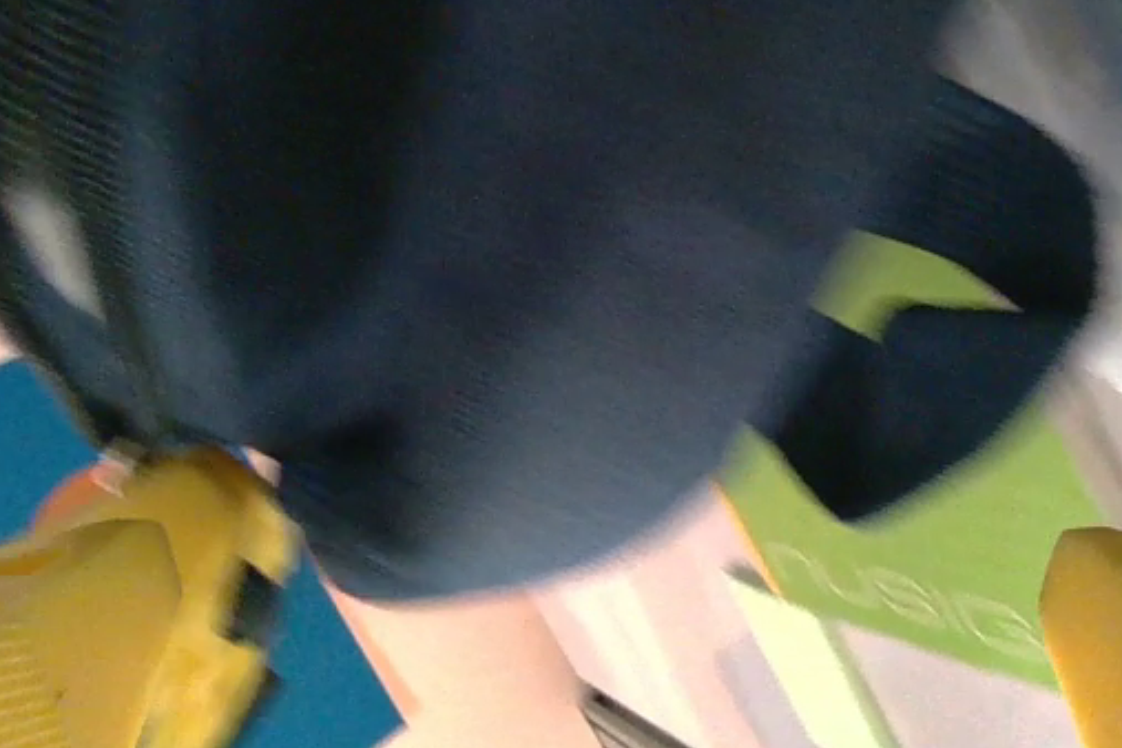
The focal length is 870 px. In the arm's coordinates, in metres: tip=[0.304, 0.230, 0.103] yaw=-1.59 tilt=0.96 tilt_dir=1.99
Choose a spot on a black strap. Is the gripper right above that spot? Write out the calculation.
Black strap: pixel (895, 421)
Spot straight below the gripper: (1079, 215)
Gap right in the image ≈ 0.006 m (as if seen from straight overhead; perspective puts the point's pixel left of the landing spot)
Gap up in the image ≈ -0.005 m
Image right, in the arm's axes = (cos(yaw), sin(yaw)) = (cos(-1.59), sin(-1.59)) = (-0.019, -1.000)
Image up, in the arm's axes = (-sin(yaw), cos(yaw)) = (1.000, -0.019)
Move = gap right × image right + gap up × image up = 0.006 × (-0.019, -1.000) + (-0.005) × (1.000, -0.019) = (-0.005, -0.006) m
Target = tip + move = (0.304, 0.230) + (-0.005, -0.006) = (0.299, 0.224) m
Distance to move = √((-0.005)² + (-0.006)²) = 0.008 m
Lined up (within 0.02 m)? 0.008 < 0.02, so yes
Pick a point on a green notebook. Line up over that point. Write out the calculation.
Green notebook: pixel (943, 572)
Spot straight below the gripper: (1079, 215)
Gap right in the image ≈ 0.013 m (as if seen from straight overhead; perspective puts the point's pixel left of the landing spot)
Gap up in the image ≈ -0.104 m
Image right, in the arm's axes = (cos(yaw), sin(yaw)) = (cos(-1.59), sin(-1.59)) = (-0.019, -1.000)
Image up, in the arm's axes = (-sin(yaw), cos(yaw)) = (1.000, -0.019)
Move = gap right × image right + gap up × image up = 0.013 × (-0.019, -1.000) + (-0.104) × (1.000, -0.019) = (-0.104, -0.011) m
Target = tip + move = (0.304, 0.230) + (-0.104, -0.011) = (0.200, 0.219) m
Distance to move = √((-0.104)² + (-0.011)²) = 0.105 m
Already lined up (within 0.02 m)? 0.105 ≥ 0.02, so no
